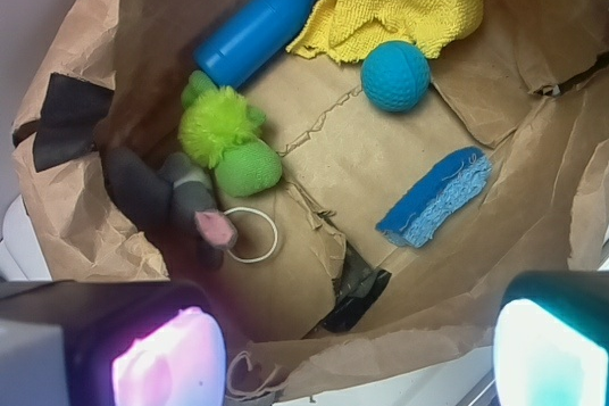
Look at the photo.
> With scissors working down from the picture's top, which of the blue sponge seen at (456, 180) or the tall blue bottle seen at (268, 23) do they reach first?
the tall blue bottle
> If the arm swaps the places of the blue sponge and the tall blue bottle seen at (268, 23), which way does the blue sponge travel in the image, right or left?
left
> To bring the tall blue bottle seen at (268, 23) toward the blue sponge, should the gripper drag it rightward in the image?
yes
